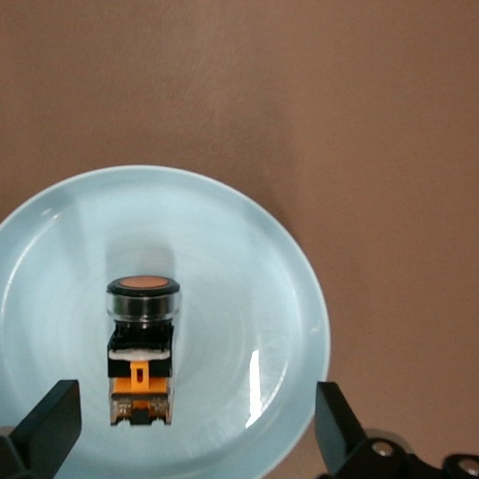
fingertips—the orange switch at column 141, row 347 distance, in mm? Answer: 37 millimetres
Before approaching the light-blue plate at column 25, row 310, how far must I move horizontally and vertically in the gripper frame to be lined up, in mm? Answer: 94 millimetres left, 28 millimetres up
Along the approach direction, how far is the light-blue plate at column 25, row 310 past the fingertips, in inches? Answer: 1.9 inches
